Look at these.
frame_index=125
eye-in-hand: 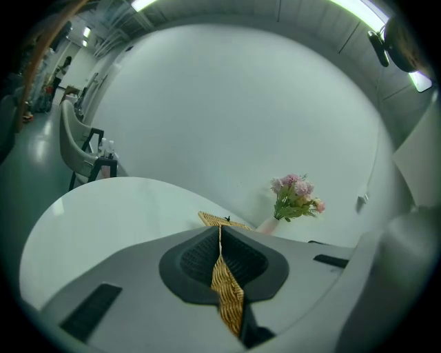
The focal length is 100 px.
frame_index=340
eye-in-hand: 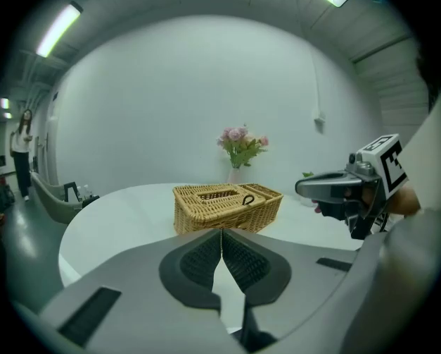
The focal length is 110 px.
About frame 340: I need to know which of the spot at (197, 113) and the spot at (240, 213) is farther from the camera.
The spot at (197, 113).

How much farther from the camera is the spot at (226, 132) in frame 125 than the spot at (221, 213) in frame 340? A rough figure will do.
36 cm.

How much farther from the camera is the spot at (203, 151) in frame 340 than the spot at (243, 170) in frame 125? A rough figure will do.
8 cm.

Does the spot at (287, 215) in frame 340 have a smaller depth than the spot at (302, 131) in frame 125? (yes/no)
Yes.

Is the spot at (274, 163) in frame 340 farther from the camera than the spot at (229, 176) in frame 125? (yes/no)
Yes.

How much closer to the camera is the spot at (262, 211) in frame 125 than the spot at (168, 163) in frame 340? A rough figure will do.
10 cm.

